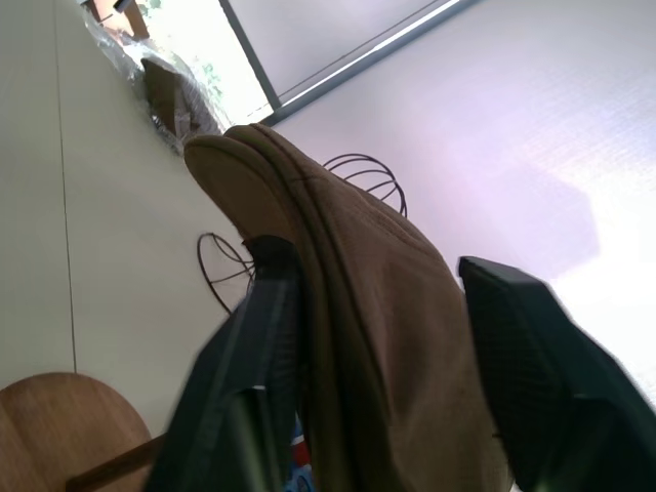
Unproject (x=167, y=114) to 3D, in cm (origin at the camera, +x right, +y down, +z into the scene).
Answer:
(-23.8, -20.2, 61.5)

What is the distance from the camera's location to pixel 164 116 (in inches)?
24.28

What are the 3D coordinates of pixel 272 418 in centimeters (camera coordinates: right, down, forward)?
(-0.8, 2.8, 6.5)

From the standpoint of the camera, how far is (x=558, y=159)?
0.87 meters

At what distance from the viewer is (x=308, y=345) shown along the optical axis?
82 mm

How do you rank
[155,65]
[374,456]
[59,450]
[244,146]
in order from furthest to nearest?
[155,65]
[59,450]
[244,146]
[374,456]

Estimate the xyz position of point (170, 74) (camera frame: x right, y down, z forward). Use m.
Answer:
(-0.231, -0.260, 0.607)

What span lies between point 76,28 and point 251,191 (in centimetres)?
67.6

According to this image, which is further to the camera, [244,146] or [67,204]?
[67,204]

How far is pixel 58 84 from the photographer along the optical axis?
469 mm

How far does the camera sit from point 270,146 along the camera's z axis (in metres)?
0.10

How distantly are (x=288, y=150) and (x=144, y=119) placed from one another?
639mm

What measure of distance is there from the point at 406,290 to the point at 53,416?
0.824 feet

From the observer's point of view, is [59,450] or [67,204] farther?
[67,204]

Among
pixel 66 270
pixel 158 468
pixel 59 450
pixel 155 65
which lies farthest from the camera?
pixel 155 65

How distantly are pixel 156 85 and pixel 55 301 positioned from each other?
43.2 cm

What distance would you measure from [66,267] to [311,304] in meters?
0.32

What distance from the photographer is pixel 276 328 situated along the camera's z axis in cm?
6.7

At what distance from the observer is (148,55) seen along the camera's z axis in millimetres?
627

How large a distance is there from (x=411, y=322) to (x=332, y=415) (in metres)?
0.03

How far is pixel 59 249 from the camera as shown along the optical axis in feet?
1.08

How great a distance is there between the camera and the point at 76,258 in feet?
1.12

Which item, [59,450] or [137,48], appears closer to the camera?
[59,450]
